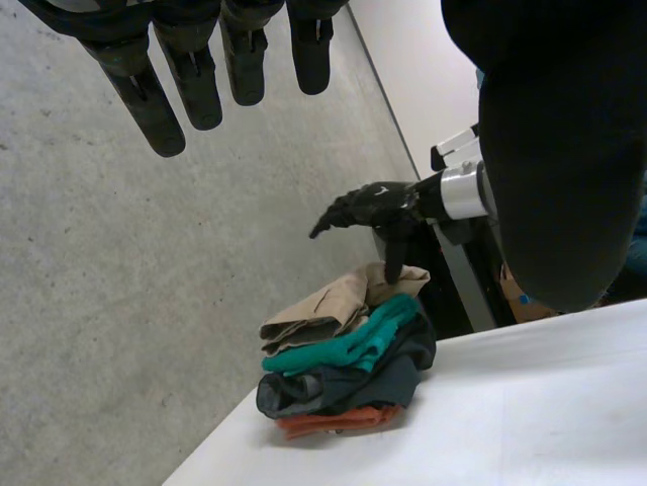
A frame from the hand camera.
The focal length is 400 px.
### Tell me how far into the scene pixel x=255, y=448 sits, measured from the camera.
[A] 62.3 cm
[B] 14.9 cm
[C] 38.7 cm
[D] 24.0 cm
[A]

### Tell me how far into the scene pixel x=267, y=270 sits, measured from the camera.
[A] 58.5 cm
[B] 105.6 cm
[B]

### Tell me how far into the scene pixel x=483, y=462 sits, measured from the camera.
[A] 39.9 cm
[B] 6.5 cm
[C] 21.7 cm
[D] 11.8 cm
[A]

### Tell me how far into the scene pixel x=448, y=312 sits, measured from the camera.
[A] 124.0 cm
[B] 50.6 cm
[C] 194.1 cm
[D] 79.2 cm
[C]

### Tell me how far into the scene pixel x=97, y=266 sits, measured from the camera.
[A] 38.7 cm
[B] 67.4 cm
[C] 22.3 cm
[B]

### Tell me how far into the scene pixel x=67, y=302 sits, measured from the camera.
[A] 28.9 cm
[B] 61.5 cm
[B]

